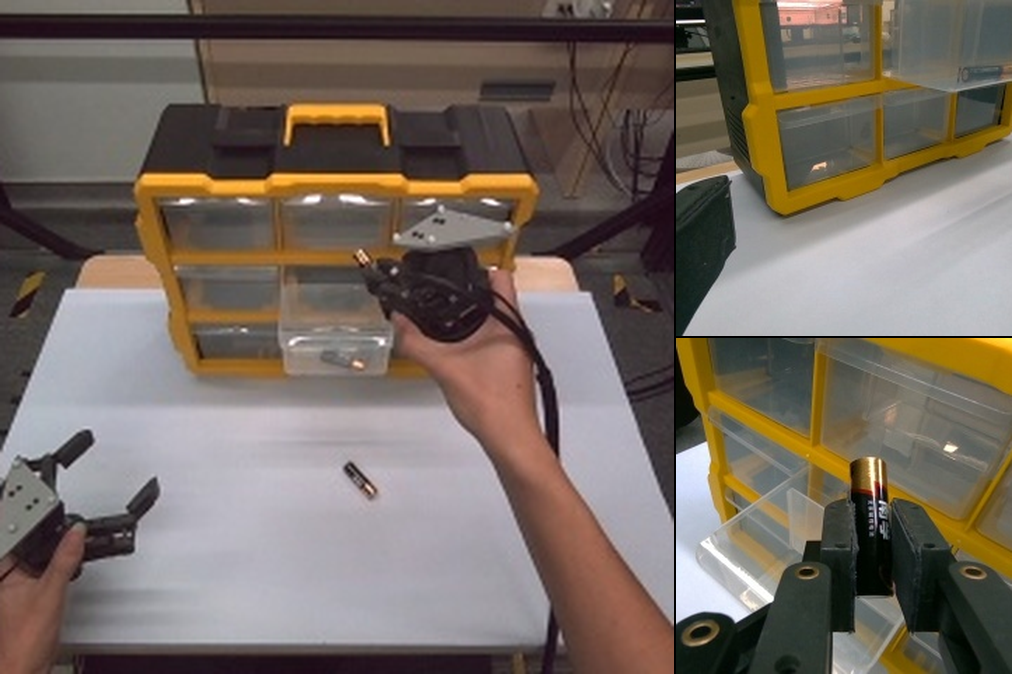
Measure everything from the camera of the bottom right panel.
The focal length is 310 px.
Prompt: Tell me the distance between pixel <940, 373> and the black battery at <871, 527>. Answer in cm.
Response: 8.9 cm.

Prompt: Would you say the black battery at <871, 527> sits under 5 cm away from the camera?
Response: No.

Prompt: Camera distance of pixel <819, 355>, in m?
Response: 0.179 m.

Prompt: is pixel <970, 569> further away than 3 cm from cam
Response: Yes.

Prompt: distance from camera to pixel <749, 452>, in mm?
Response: 283 mm.

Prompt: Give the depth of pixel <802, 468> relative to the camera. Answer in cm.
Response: 23.4 cm.

